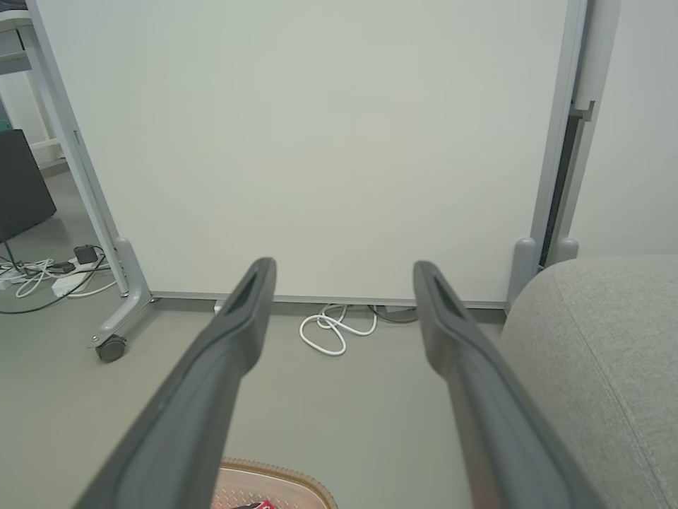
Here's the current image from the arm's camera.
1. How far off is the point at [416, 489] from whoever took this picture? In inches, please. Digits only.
20.9
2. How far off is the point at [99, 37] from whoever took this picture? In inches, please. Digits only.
26.0
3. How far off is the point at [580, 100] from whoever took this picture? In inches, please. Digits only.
22.5
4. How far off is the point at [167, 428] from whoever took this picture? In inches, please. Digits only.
2.3
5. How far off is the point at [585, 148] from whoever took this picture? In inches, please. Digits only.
23.7
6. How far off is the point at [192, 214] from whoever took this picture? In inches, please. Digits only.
32.3
